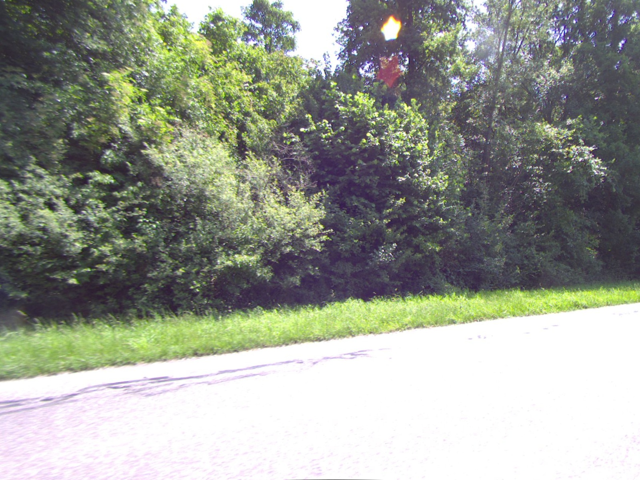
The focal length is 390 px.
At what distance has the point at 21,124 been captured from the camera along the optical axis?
314 inches

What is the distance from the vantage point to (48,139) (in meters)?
8.87

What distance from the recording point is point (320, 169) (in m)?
12.0

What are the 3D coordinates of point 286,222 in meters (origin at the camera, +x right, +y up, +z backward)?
(-0.73, 0.38, -8.72)

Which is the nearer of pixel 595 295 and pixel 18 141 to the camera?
pixel 18 141

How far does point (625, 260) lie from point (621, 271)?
1.31 m

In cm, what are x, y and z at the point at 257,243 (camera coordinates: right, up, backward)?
(-143, -7, -914)

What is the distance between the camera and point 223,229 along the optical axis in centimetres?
923

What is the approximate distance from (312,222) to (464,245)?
6163mm

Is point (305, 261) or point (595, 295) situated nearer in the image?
point (305, 261)

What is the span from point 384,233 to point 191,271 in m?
5.04

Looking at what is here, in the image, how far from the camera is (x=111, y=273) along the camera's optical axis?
8.37 metres

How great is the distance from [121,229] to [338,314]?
175 inches

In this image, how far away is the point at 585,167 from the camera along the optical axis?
46.0 ft

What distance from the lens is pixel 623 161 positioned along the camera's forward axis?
16.7 m

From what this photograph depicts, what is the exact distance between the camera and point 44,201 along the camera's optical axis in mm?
6900

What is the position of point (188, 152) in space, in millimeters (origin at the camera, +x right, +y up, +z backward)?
(-2804, 1804, -8572)

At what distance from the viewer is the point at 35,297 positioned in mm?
2102

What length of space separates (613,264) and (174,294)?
2049 cm

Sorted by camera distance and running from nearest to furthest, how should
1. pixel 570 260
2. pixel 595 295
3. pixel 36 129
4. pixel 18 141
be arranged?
pixel 36 129, pixel 18 141, pixel 595 295, pixel 570 260

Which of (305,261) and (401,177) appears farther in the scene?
(401,177)

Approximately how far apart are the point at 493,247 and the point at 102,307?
1300 centimetres

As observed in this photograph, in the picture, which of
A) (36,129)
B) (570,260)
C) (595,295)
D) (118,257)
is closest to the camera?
(118,257)
